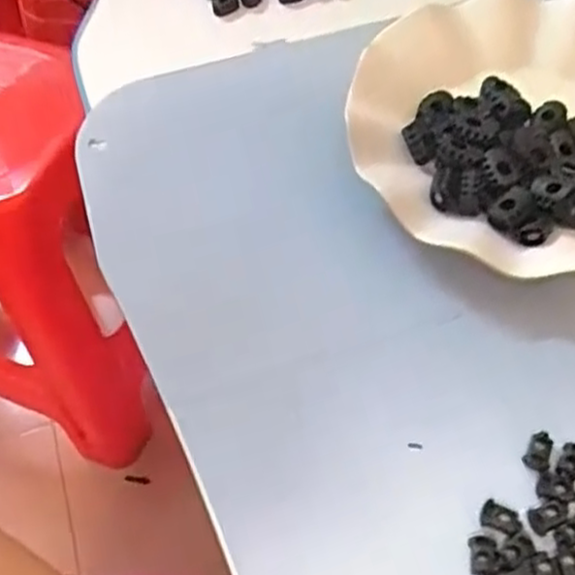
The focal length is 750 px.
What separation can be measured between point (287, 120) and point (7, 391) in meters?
0.720

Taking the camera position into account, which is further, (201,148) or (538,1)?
(201,148)

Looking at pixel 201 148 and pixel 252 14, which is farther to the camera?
pixel 252 14

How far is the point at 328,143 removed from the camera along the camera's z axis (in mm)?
494

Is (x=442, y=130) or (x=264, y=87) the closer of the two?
(x=442, y=130)

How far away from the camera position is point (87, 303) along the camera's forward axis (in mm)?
913

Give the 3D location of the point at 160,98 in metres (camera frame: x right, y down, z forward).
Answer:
(-0.072, -0.107, 0.421)

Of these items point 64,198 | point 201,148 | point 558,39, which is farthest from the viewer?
point 64,198

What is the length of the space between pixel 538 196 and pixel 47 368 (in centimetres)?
78.5

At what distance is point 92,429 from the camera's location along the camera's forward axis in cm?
104.0

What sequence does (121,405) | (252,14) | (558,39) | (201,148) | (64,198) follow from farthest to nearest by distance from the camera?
(121,405)
(64,198)
(252,14)
(201,148)
(558,39)

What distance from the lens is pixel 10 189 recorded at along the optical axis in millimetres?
760

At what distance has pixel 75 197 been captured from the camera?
0.763m

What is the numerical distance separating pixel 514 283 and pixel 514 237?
2.2 centimetres

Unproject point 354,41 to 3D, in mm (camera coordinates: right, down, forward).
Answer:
(39, -145, 436)

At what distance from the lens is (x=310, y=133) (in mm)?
481

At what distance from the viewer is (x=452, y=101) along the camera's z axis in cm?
38.8

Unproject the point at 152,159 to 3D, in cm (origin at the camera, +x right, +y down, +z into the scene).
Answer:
(-8.3, -7.9, 46.0)

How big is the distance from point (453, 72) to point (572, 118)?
66 mm

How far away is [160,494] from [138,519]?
0.196 feet

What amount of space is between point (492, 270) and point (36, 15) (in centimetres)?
98.1

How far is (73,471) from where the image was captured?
1.160 metres

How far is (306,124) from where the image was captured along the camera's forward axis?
18.63 inches
